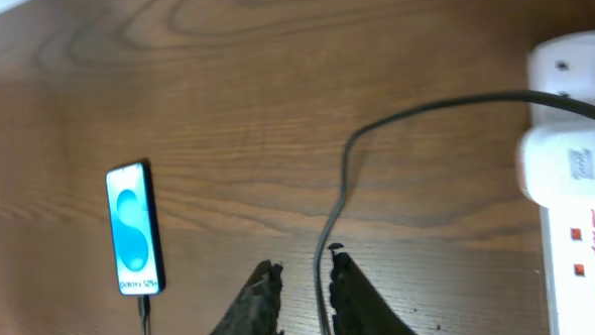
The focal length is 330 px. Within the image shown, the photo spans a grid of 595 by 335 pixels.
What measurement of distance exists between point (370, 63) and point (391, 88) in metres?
0.030

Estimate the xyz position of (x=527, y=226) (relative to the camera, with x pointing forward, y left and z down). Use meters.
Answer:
(0.238, -0.167, 0.043)

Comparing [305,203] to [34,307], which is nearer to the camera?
[305,203]

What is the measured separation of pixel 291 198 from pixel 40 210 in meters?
0.426

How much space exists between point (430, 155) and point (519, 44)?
0.102m

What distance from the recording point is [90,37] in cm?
44.6

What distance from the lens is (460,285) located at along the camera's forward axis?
256mm

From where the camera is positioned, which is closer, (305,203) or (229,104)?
(305,203)

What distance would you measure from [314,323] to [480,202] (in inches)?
7.12

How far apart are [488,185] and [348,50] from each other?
0.161 m

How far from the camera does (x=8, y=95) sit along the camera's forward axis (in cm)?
53.3

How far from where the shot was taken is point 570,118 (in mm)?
204

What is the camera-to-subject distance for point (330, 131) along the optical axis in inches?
11.85

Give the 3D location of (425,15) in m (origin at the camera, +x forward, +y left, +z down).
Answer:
(0.268, -0.105, -0.125)

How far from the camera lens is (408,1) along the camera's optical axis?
0.273 meters

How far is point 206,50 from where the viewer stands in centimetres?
36.1

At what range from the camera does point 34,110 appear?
1.644 ft

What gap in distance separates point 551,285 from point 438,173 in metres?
0.103

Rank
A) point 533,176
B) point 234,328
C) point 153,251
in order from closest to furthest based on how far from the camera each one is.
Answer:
1. point 234,328
2. point 533,176
3. point 153,251

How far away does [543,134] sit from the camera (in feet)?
0.623

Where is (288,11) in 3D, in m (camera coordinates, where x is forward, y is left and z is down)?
(0.319, 0.008, -0.153)

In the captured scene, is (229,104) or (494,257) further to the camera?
(229,104)

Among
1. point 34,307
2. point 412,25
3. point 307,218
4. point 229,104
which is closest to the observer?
point 412,25
